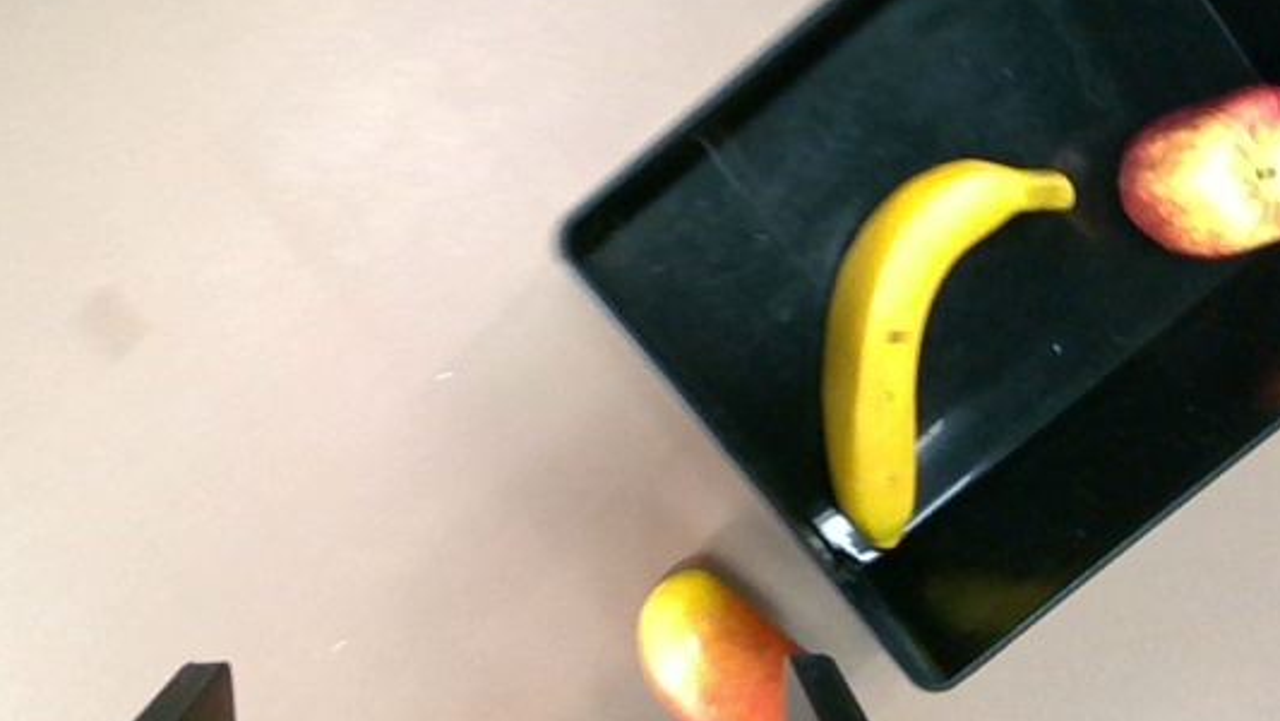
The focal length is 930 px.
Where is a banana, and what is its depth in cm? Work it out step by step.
Position in the image: (880, 342)
Edge pixels: (831, 483), (994, 162)
Size in pixels = √((994 - 831)² + (483 - 162)²) = 360 px
Actual size ≈ 16.5 cm
Distance = focal length × actual size / size in pixels = 930 × 16.5 / 360 = 42.6 cm
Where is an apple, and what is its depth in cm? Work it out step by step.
Position in the image: (1225, 171)
Edge pixels: (1207, 103), (1256, 249)
Size in pixels = √((1256 - 1207)² + (249 - 103)²) = 154 px
Actual size ≈ 6.5 cm
Distance = focal length × actual size / size in pixels = 930 × 6.5 / 154 = 39.3 cm
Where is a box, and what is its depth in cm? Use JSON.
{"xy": [640, 287], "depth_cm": 44.5}
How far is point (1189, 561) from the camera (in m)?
0.472
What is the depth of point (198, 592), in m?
0.455
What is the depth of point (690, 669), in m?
0.421
